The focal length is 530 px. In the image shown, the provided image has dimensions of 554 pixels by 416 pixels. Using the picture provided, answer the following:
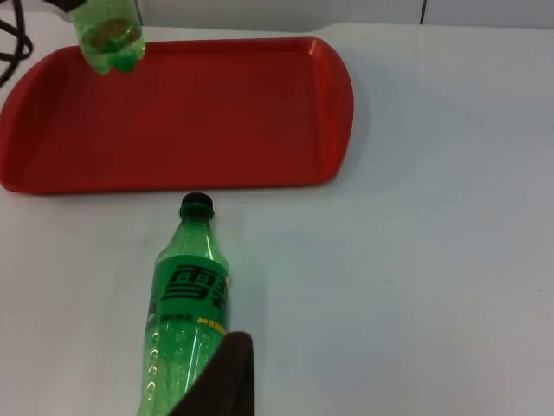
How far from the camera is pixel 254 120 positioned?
60.3 centimetres

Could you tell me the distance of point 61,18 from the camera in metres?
0.778

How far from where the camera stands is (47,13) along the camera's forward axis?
0.789m

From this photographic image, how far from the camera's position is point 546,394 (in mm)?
385

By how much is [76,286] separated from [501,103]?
493 millimetres

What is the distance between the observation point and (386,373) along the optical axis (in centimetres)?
40.1

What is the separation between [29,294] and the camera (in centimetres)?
46.4

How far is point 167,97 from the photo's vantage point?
25.09 inches

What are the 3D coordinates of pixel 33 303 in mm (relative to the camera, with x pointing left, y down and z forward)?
(209, 69, 458)

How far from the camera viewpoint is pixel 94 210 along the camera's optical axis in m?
0.527

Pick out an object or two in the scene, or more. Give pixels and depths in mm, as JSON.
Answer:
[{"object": "red tray", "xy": [215, 112], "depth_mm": 616}]

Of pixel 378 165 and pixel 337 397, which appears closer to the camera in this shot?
pixel 337 397

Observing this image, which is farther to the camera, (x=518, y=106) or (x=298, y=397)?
(x=518, y=106)

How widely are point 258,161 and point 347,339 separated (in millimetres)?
222

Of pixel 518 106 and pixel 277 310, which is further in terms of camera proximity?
pixel 518 106

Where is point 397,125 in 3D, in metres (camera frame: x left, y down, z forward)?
(-0.136, -0.109, 0.590)

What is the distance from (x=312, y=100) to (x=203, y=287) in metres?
0.313

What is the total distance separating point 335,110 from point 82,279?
0.313 metres
